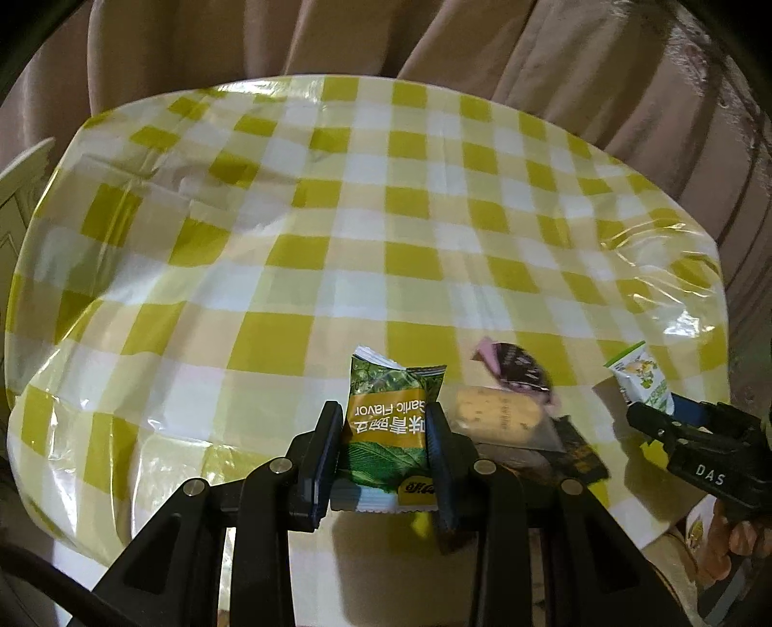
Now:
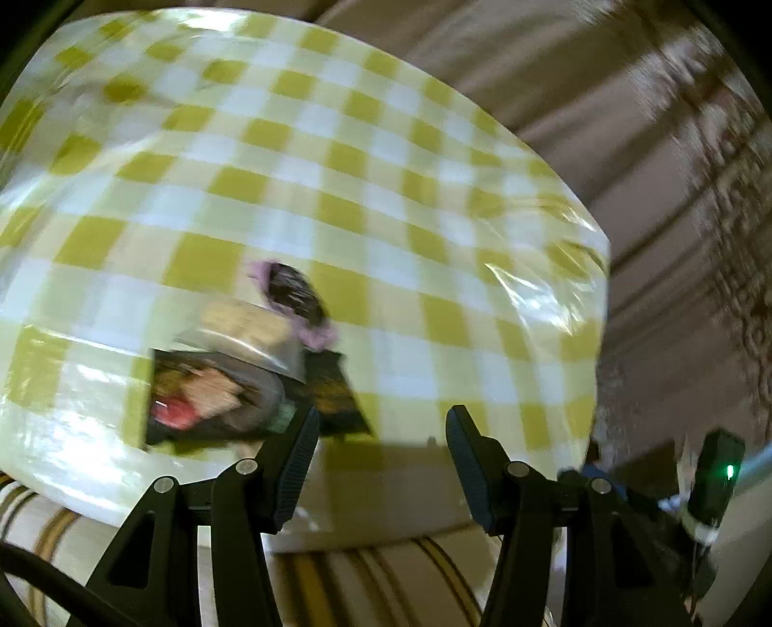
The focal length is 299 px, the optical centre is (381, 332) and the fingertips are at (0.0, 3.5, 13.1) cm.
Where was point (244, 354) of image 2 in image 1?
[507, 440]
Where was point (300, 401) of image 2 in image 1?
[565, 469]
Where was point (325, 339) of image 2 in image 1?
[556, 406]
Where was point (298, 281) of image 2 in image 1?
[524, 358]
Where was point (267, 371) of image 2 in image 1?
[530, 450]
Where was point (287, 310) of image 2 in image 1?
[525, 388]
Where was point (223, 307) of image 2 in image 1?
[474, 399]
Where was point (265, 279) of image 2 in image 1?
[496, 361]
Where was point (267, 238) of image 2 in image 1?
[469, 315]
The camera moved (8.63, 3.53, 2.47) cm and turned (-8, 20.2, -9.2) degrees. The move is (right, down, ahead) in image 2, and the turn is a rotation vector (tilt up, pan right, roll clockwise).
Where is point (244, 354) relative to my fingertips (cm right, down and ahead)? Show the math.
Same point in image 1: (507, 440)
Lens distortion: too large to triangulate
Depth ≈ 15.2 cm
Right of the camera ≈ -7.5 cm
Down from the camera ≈ 1.2 cm
From the fingertips = (right, down, depth) - fingertips = (-7.5, 1.2, 15.2) - (0.0, 3.5, 13.1) = (-7.5, -2.3, 2.1) cm
Between the fingers? no
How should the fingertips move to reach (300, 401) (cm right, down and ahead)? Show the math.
Same point in image 1: (565, 469)
Lens distortion: too large to triangulate
Depth ≈ 15.6 cm
Right of the camera ≈ -4.4 cm
Down from the camera ≈ 3.8 cm
From the fingertips = (right, down, depth) - fingertips = (-4.4, 3.8, 15.6) - (0.0, 3.5, 13.1) = (-4.4, 0.3, 2.5) cm
Between the fingers? no
